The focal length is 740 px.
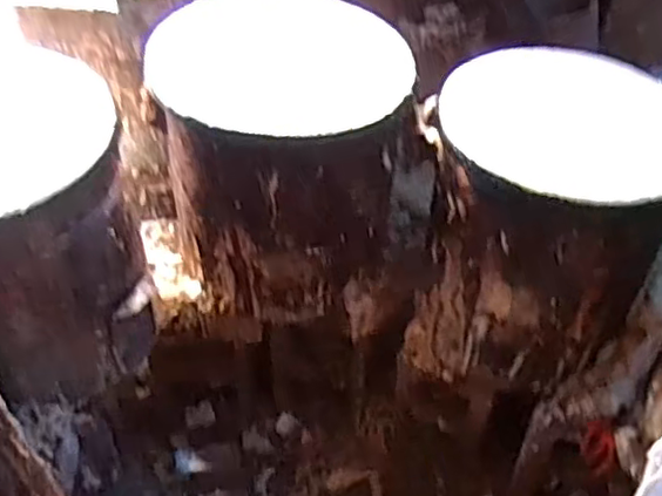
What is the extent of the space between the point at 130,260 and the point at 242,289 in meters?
0.201

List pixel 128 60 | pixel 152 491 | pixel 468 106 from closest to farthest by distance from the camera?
pixel 468 106 < pixel 128 60 < pixel 152 491

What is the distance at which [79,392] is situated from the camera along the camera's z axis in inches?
45.44

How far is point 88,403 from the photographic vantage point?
1.162 meters

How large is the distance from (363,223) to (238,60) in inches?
12.09

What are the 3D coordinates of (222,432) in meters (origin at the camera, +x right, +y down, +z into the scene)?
(-0.236, 0.409, 1.632)

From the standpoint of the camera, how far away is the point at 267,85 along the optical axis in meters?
1.129

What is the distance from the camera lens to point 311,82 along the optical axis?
114.1cm

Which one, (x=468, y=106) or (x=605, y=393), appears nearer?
(x=468, y=106)

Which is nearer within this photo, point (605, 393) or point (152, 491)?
point (605, 393)

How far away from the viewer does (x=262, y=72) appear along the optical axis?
1.151m

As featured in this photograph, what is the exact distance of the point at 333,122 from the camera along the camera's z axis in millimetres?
1051

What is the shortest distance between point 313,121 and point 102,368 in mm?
484

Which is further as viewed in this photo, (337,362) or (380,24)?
(337,362)

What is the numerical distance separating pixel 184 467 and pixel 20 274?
2.253ft

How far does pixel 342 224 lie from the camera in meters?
1.160

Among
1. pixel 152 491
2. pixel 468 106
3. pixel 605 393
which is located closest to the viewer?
pixel 468 106

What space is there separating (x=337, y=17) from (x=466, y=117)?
1.051 feet

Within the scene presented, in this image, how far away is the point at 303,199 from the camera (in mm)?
1107

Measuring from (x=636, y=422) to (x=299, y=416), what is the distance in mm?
796

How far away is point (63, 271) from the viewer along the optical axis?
3.342 ft

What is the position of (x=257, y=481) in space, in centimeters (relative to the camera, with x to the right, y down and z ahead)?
(-15.2, 49.3, 154.2)

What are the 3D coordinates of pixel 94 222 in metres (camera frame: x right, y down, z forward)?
(-0.307, -0.030, 1.015)
